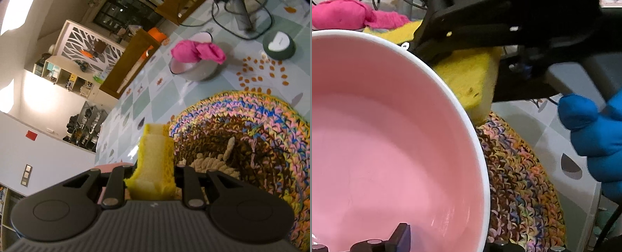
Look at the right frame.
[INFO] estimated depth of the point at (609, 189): 0.13 m
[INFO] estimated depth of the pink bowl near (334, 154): 0.14 m
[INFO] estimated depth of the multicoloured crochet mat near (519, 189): 0.26 m
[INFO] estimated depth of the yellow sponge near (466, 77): 0.14 m
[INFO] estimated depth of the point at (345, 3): 0.29 m
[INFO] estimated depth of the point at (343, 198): 0.14 m
